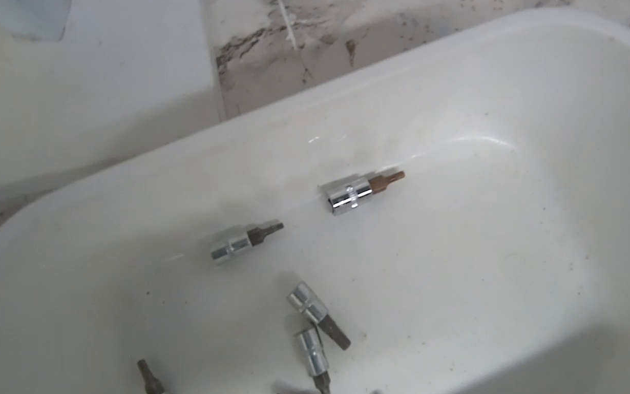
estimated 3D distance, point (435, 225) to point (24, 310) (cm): 16.4
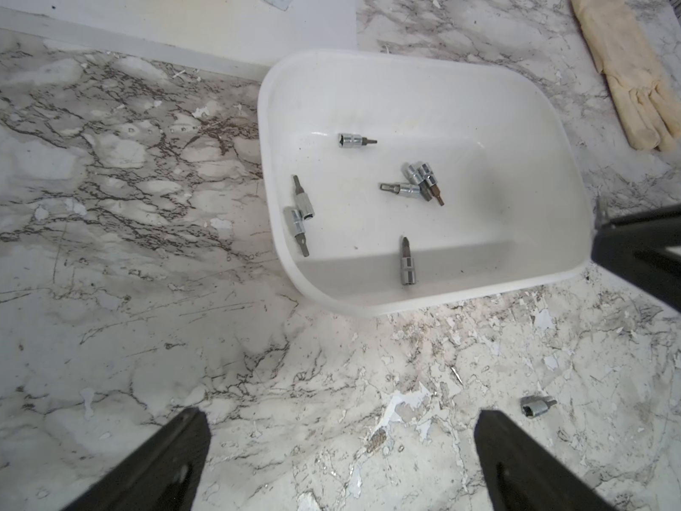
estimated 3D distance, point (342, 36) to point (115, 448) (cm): 33.2
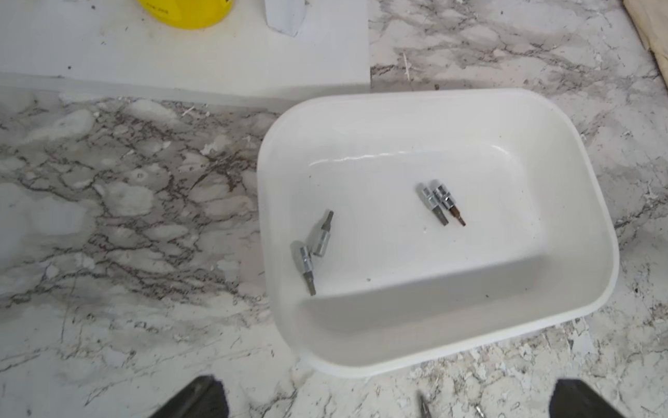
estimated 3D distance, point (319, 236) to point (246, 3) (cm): 19.7
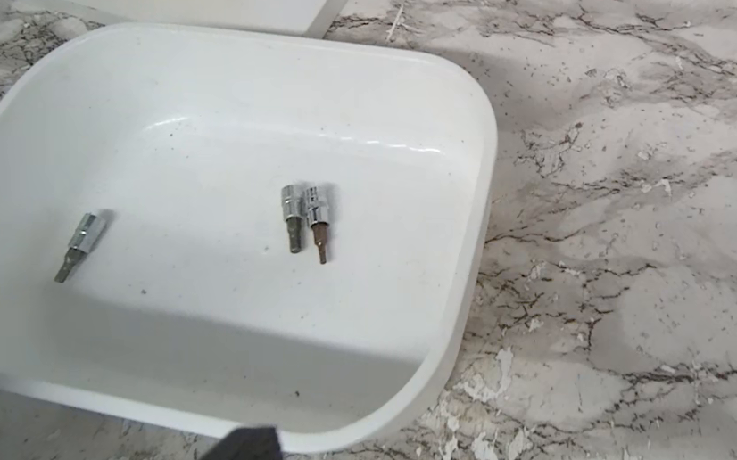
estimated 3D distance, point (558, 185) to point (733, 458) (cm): 14.2
